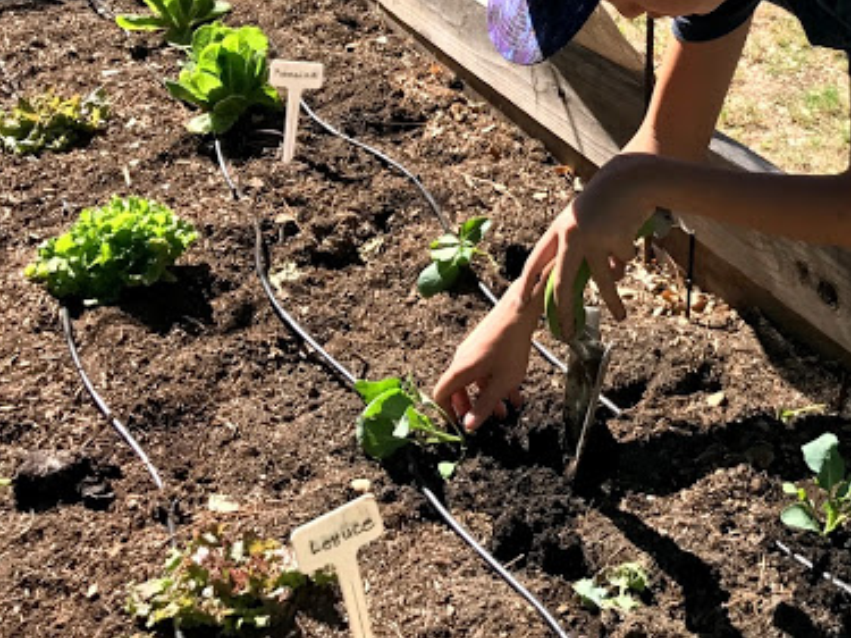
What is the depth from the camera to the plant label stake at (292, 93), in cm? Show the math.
Opposite edges: (295, 60), (289, 163)
Actual size across the view ≈ 24.6 cm
Apparent size = √((295 − 289)² + (163 − 60)²) = 103 px
Focal length ≈ 1400 px
Distance = focal length × actual size ÷ apparent size = 1400 × 24.6 ÷ 103 = 334.4 cm
